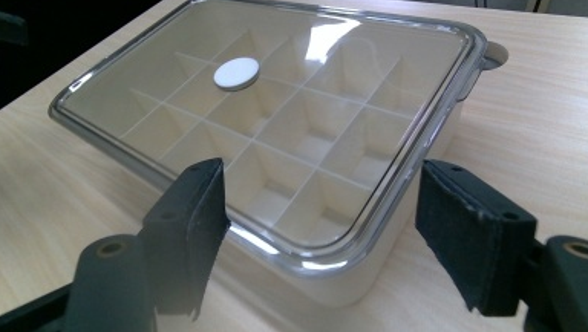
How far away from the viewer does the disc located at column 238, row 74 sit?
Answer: roughly 24.2cm
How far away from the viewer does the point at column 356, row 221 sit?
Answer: roughly 14.9cm
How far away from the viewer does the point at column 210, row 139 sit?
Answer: roughly 28.0cm
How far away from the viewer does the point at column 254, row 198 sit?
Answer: roughly 26.9cm
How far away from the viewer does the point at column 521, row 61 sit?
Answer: roughly 30.2cm
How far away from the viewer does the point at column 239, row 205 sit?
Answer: roughly 25.8cm
